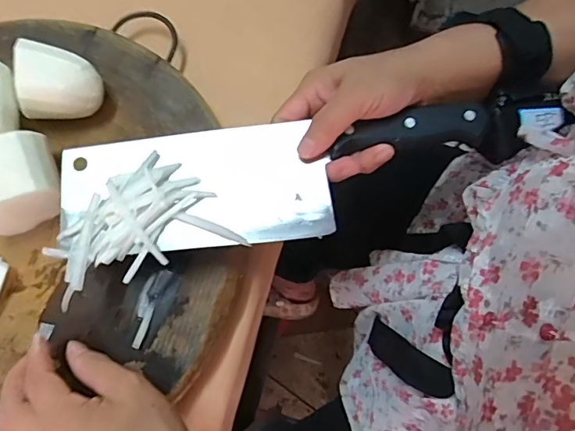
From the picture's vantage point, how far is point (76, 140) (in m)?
0.379

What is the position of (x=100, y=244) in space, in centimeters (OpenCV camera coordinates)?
(-12.1, 1.9, 31.0)

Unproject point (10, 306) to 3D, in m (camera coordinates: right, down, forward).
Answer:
(-0.204, 0.067, 0.354)

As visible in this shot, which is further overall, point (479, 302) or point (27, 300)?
point (27, 300)

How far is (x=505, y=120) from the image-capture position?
338 millimetres

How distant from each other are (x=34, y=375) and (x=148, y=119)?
0.667 ft

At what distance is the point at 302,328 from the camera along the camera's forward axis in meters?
1.054

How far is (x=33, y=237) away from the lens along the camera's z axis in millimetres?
366

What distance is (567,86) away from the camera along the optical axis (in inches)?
13.98

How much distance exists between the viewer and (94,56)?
0.398 metres

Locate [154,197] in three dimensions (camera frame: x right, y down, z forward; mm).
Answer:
(-87, -11, 312)

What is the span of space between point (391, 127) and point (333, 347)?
0.817m

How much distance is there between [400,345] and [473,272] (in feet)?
0.381

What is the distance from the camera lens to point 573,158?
291 millimetres

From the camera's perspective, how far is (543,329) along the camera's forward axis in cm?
26.0

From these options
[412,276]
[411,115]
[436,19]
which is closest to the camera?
[411,115]

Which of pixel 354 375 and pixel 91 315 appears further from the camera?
pixel 354 375

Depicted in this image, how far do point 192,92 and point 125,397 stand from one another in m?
0.234

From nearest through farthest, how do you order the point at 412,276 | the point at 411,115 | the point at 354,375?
the point at 411,115
the point at 412,276
the point at 354,375

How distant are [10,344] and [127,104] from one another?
0.661 ft

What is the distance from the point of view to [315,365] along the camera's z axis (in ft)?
3.475

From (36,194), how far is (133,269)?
89 mm
